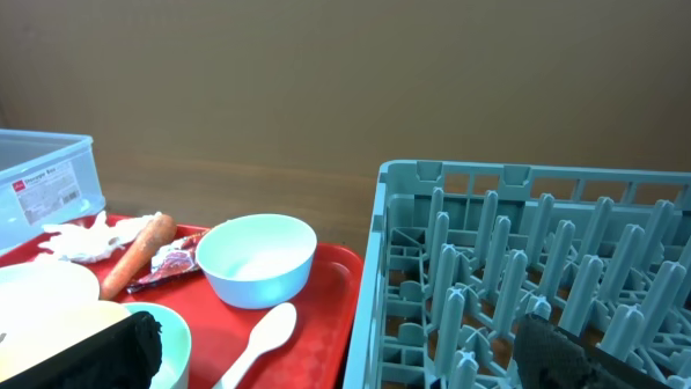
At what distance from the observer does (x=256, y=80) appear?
0.629m

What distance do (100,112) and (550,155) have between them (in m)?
0.824

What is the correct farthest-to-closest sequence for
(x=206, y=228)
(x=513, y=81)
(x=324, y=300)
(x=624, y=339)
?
(x=513, y=81) → (x=206, y=228) → (x=324, y=300) → (x=624, y=339)

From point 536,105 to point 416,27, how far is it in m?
0.207

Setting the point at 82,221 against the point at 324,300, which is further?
the point at 82,221

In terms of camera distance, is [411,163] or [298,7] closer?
[411,163]

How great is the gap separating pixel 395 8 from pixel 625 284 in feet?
1.439

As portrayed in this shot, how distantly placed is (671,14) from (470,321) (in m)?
0.461

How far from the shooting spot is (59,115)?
0.763 meters

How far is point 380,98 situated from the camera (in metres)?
0.592

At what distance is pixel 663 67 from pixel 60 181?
795 mm

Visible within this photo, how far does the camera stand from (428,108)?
58.0 centimetres

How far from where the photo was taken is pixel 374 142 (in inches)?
24.57

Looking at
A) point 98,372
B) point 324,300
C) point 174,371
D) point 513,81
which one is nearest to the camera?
point 98,372

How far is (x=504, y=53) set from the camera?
52.5 centimetres

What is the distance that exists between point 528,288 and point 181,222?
433 mm

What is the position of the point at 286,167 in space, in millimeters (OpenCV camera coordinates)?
(-108, -50, 684)

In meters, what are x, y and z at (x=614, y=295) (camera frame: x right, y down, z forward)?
(0.245, 0.093, 0.346)

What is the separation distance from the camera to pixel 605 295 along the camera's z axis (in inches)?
13.73

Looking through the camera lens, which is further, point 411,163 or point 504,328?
point 411,163

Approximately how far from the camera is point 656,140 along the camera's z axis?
20.70 inches

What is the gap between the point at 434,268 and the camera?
370mm

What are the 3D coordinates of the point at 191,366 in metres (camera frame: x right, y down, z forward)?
(-0.125, 0.139, 0.300)
